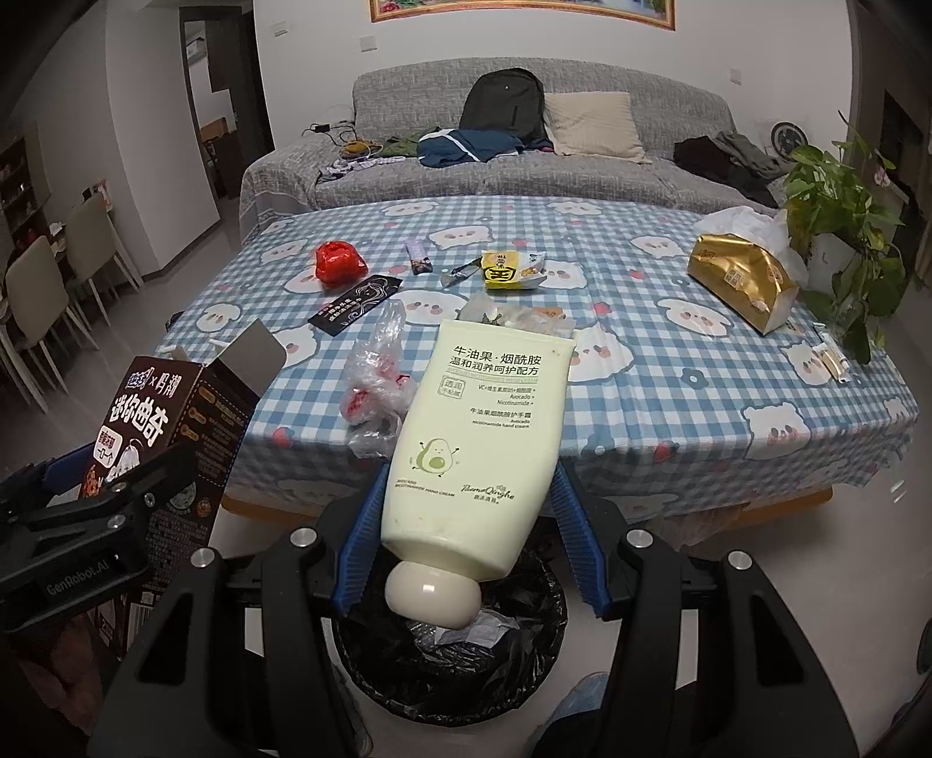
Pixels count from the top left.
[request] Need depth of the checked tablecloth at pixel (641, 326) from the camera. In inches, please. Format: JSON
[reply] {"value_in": 14.8}
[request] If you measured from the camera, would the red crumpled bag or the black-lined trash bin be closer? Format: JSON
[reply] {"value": "red crumpled bag"}
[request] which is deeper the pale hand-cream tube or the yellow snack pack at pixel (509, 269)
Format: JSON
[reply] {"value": "yellow snack pack"}
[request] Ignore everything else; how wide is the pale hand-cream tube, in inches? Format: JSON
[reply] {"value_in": 2.1}
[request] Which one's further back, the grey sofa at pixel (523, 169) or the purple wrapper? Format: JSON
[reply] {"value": "grey sofa"}
